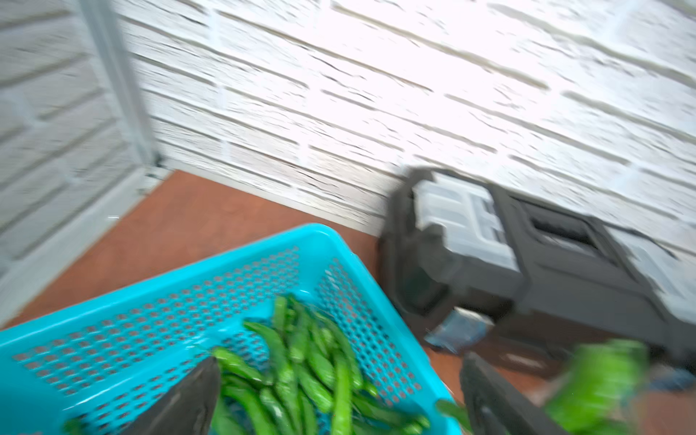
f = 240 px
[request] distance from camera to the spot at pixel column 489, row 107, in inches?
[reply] I'd estimate 13.5 inches.
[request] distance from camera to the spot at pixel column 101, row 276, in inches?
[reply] I'd estimate 12.7 inches.
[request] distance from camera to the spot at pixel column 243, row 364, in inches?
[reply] I'd estimate 10.8 inches.
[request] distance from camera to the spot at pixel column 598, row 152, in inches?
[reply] I'd estimate 14.0 inches.
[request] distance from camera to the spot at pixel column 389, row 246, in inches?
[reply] I'd estimate 13.0 inches.
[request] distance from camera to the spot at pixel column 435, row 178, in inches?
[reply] I'd estimate 12.7 inches.
